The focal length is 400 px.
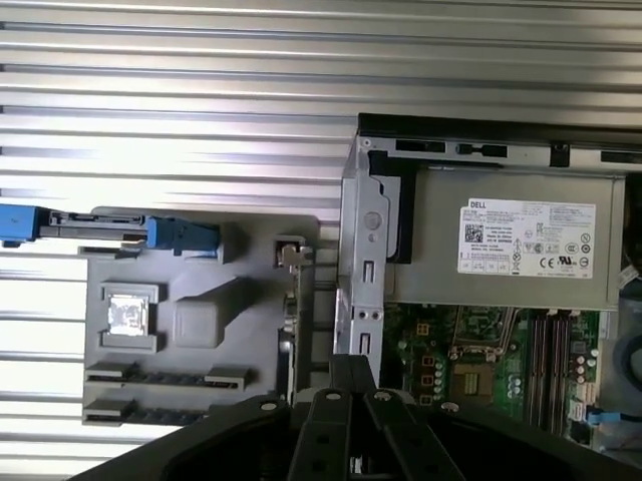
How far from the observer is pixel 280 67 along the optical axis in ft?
1.23

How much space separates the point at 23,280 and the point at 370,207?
36.3cm

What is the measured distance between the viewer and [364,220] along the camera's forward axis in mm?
208

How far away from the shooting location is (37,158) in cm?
37.9

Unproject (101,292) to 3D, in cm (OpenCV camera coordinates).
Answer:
(-20.2, 4.3, 36.2)

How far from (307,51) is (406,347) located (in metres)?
0.29

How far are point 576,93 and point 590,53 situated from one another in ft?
0.13

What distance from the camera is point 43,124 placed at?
37.8 cm

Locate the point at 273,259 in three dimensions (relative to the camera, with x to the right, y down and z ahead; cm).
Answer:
(-4.1, 1.2, 33.5)

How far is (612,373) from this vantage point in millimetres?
381

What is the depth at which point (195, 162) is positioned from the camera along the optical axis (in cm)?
37.7

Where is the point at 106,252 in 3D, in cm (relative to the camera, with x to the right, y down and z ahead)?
(-18.4, 0.6, 33.7)

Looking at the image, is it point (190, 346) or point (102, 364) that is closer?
point (190, 346)

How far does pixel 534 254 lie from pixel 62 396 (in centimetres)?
42.9

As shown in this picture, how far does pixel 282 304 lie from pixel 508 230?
21.5 centimetres

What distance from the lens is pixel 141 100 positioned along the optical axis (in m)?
0.38

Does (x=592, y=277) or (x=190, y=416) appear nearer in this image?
(x=592, y=277)

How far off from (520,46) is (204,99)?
0.30m

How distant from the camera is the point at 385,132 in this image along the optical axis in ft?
0.69

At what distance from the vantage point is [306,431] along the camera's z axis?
0.09 metres

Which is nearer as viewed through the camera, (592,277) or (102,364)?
(592,277)
